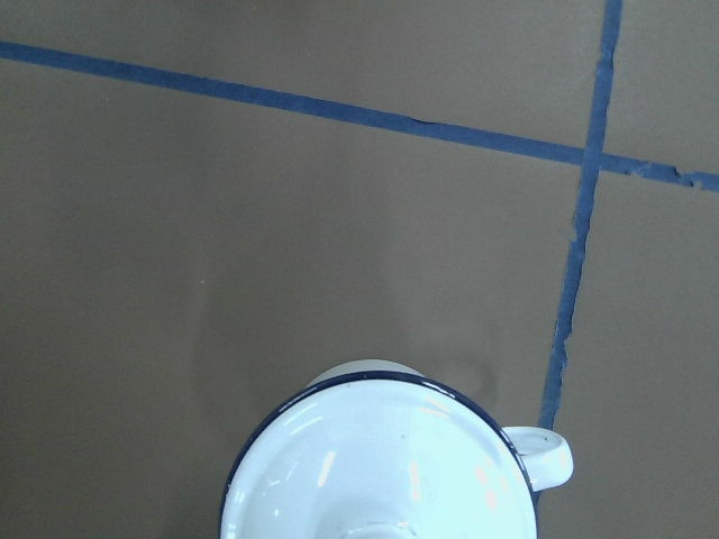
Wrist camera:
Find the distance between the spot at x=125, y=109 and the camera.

Maybe 29.0cm.

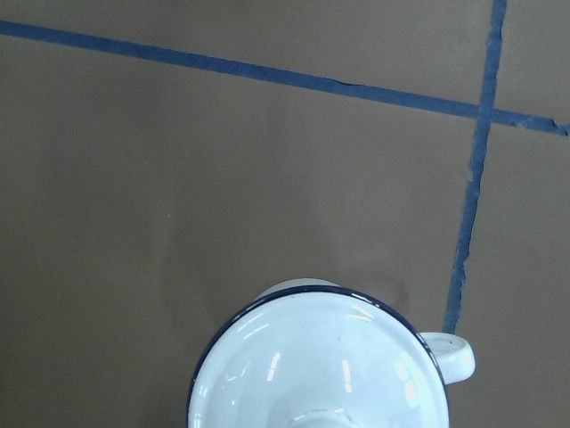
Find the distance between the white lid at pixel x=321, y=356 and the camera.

Maybe 16.7cm.

